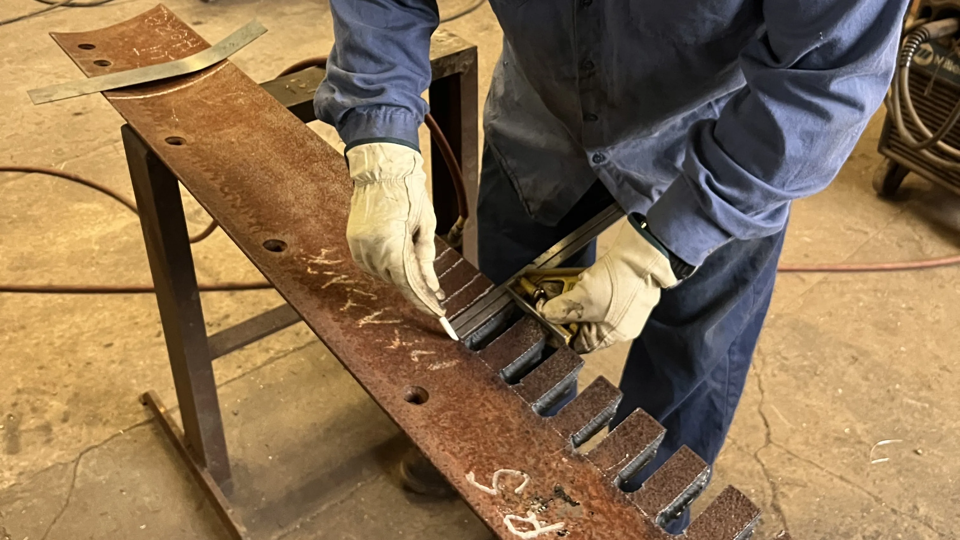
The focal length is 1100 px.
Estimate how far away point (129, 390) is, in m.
2.090
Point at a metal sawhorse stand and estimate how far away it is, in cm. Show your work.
Position in the image: (183, 273)
Edges: (148, 403), (447, 35)
Span in the image = sqrt((447 - 148)^2 + (403 - 35)^2) = 474 px
Real span ≈ 74.0 cm
Distance from the camera = focal length * real span / span in the image = 1100 * 74.0 / 474 = 171.7 cm
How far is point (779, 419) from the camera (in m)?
2.101
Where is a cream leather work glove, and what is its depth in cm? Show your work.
Position in the image: (395, 221)
Edges: (371, 142), (444, 327)
Span in the image = sqrt((444 - 371)^2 + (327 - 142)^2) = 199 px
Real span ≈ 23.2 cm
Distance from the camera = focal length * real span / span in the image = 1100 * 23.2 / 199 = 128.2 cm
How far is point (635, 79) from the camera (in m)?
1.303
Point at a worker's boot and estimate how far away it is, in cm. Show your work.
Position in the image: (423, 476)
Edges: (402, 458), (451, 497)
Span in the image = sqrt((451 - 402)^2 + (497 - 458)^2) = 63 px
Real span ≈ 10.8 cm
Distance from the camera = focal length * real span / span in the image = 1100 * 10.8 / 63 = 188.6 cm
